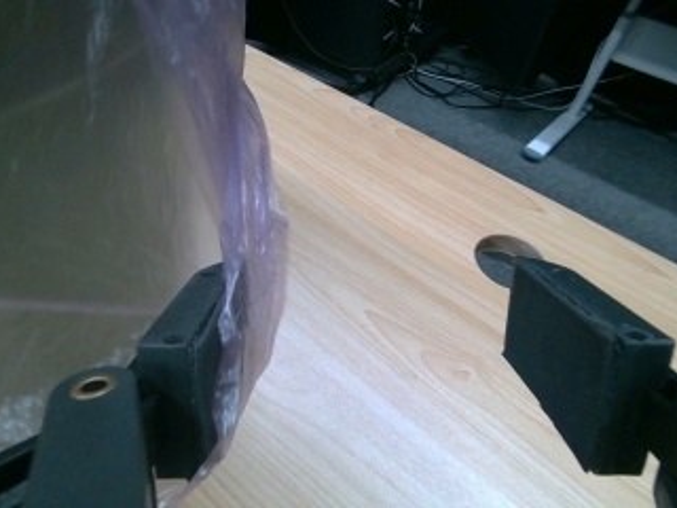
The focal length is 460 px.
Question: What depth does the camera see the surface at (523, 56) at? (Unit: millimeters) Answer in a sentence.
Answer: The range from the camera to the surface at (523, 56) is 1508 millimeters.

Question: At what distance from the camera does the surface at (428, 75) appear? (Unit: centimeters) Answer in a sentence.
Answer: From where the picture was taken, the surface at (428, 75) is about 181.5 centimeters away.

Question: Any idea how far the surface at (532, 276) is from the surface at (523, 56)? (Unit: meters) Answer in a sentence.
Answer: The surface at (532, 276) and the surface at (523, 56) are 1.663 meters apart.

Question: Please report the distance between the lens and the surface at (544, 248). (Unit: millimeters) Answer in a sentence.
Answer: Seen from the camera, the surface at (544, 248) lies at a depth of 319 millimeters.

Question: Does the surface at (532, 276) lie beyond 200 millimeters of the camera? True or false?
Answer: false

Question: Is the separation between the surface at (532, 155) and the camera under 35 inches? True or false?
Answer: false

